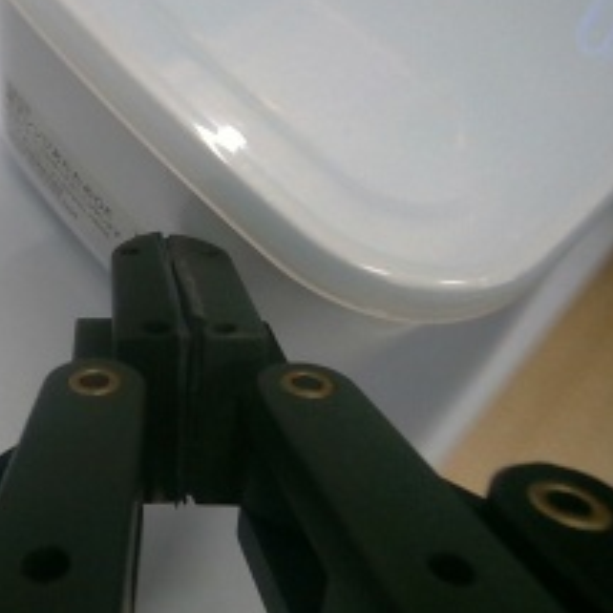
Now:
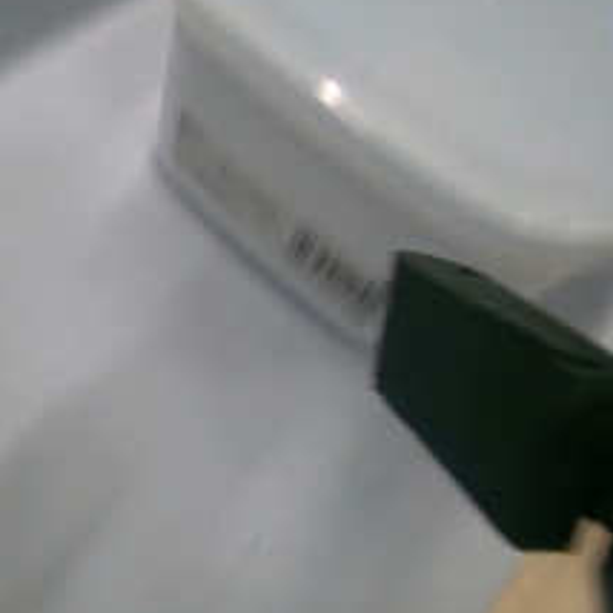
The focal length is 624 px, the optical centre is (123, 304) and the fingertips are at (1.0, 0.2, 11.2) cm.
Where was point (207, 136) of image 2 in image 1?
[35, 114]
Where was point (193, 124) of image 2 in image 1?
[21, 100]
